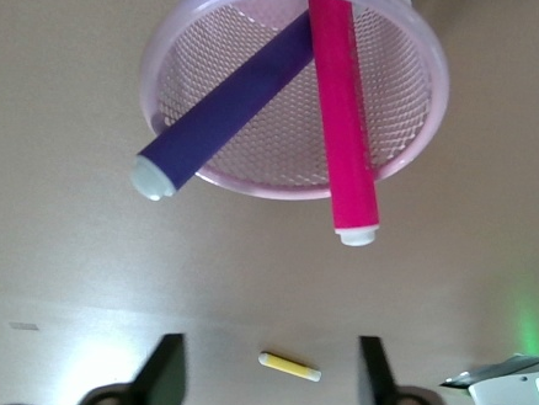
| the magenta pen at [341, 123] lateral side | right |
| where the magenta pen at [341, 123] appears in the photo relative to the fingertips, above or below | above |
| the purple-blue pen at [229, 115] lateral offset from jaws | left 0.5 inches |
